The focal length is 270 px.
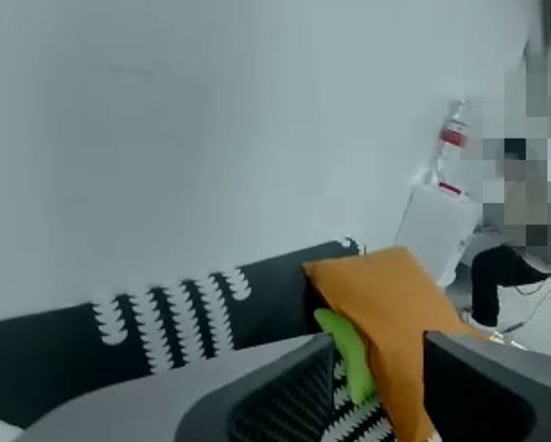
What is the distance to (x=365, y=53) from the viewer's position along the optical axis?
0.575 metres

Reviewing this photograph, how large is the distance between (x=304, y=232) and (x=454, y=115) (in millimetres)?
853

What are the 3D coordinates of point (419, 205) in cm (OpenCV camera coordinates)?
(61.6, -6.2, 106.5)

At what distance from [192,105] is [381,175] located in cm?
63.0

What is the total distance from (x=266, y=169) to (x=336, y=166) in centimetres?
21.6

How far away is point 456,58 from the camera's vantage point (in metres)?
0.771

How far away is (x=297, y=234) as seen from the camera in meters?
0.739

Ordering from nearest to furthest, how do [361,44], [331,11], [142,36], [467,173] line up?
[142,36], [331,11], [361,44], [467,173]

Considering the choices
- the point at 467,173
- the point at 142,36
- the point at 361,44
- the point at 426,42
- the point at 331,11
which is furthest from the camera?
the point at 467,173

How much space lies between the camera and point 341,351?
0.679m

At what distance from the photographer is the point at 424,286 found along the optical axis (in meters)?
0.695

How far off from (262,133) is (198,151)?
0.133 metres

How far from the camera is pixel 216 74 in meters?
0.440

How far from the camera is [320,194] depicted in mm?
724

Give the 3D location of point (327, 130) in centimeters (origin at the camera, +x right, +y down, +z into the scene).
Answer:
(11.8, -22.1, 63.4)

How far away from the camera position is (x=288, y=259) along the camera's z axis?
2.414 ft

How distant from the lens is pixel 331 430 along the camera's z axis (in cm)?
56.3

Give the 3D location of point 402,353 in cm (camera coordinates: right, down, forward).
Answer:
(25.4, 29.3, 51.2)

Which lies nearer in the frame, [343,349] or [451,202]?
[343,349]

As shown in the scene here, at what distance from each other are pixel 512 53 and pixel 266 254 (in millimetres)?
1752

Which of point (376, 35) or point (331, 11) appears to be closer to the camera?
point (331, 11)

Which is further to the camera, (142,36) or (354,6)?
(354,6)

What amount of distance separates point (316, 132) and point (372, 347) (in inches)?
19.96
